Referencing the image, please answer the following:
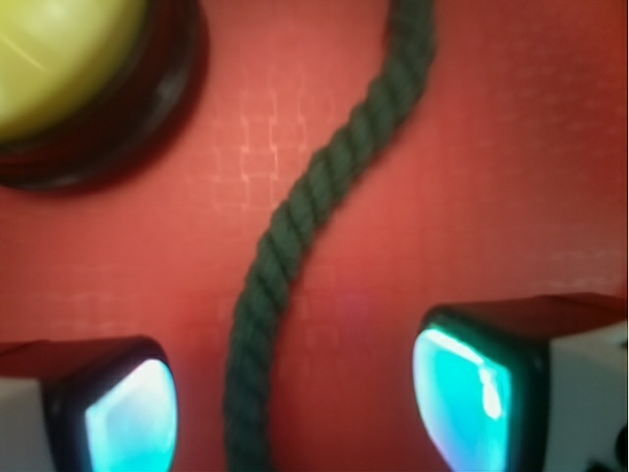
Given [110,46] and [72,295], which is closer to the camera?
[110,46]

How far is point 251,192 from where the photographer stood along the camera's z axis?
0.092m

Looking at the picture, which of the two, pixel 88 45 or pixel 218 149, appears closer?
pixel 88 45

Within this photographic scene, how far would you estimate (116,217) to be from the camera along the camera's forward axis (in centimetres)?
9.1

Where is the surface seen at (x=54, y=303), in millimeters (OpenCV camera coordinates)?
(-71, 18, 89)

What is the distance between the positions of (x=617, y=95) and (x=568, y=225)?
0.053 metres

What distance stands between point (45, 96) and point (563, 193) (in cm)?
13.9

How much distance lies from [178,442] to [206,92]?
100mm

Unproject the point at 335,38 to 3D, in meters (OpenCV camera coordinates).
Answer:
(0.011, -0.061, 0.096)

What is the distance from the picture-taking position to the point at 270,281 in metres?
0.084

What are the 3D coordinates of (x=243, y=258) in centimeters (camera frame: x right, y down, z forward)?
(-1.6, 0.5, 9.1)

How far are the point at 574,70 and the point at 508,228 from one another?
0.061 metres

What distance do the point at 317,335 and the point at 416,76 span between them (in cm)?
7.5

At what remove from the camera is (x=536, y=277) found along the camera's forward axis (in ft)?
0.303

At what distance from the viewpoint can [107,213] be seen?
91 millimetres

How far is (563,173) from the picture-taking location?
3.71 inches

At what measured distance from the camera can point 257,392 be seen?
0.083 metres

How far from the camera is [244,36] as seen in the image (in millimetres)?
96

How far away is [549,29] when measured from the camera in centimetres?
9.7

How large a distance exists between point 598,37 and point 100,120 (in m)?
0.161

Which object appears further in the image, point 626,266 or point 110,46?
point 626,266
